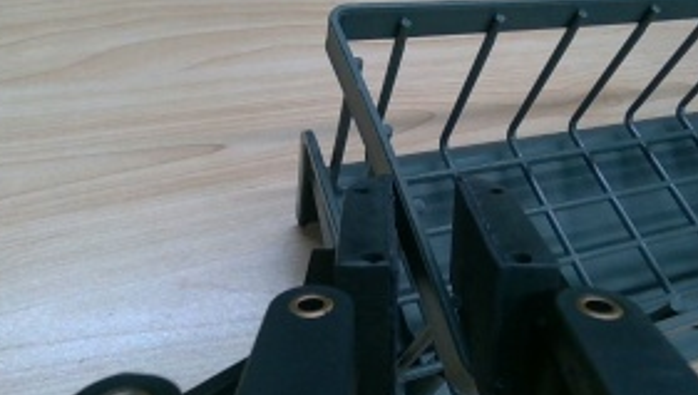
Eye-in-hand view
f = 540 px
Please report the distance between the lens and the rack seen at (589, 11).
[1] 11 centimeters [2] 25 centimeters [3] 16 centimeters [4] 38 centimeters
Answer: 3
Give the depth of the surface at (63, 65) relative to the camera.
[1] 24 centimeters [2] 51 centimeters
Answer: 1
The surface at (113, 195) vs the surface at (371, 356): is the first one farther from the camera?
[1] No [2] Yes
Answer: 2
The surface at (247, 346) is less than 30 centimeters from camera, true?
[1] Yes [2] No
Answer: 1
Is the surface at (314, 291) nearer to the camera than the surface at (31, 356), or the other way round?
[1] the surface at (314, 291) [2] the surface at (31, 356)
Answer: 1
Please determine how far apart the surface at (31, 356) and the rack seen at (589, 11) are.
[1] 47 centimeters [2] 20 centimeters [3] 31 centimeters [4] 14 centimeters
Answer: 2
